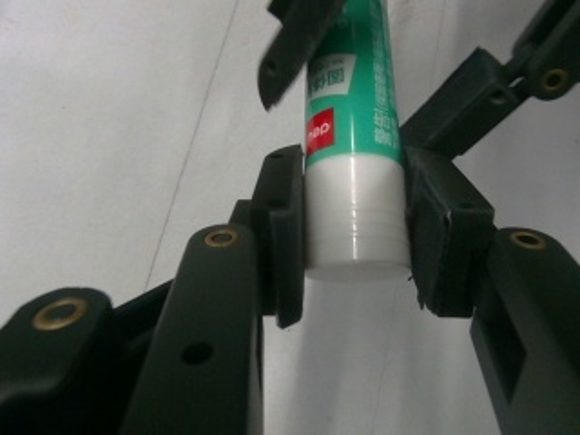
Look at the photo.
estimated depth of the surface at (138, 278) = 15 centimeters
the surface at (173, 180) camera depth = 16 centimeters
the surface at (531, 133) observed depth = 16 centimeters
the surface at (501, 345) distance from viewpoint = 6 centimeters
